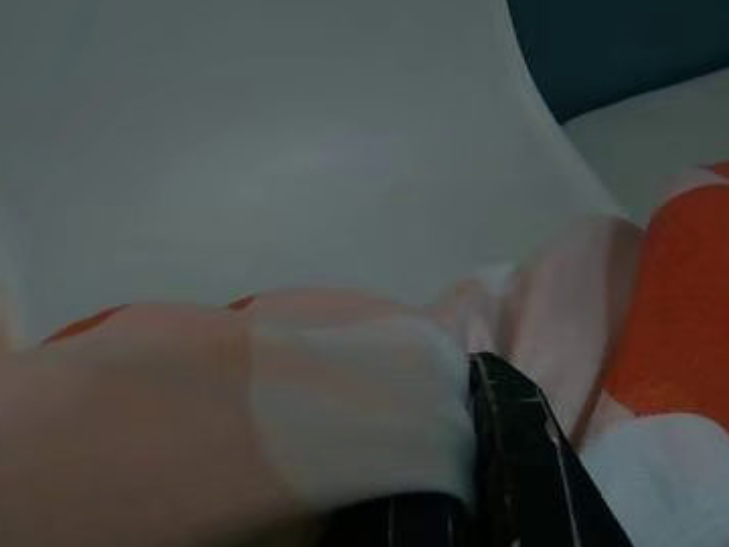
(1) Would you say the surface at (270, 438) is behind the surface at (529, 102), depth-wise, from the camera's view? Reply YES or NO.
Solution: NO
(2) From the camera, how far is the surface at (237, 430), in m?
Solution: The depth is 0.076 metres.
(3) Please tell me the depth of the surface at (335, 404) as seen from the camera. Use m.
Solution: About 0.080 metres.
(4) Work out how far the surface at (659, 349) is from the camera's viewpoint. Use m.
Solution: Close to 0.108 metres.
